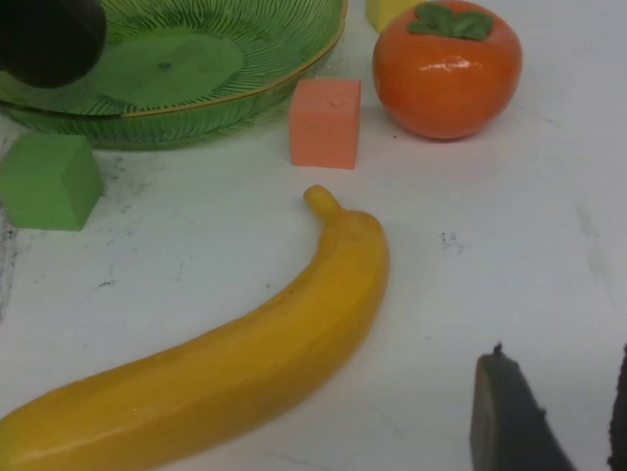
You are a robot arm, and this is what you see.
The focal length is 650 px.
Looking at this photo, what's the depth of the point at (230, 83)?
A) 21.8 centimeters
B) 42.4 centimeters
B
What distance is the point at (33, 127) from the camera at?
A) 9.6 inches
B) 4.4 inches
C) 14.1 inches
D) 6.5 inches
C
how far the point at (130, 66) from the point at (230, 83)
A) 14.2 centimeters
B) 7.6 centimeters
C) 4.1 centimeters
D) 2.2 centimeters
B
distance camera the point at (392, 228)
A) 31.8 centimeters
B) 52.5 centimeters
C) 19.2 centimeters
A
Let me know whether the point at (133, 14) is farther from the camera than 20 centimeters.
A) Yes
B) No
A
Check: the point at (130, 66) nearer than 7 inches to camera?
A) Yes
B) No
B
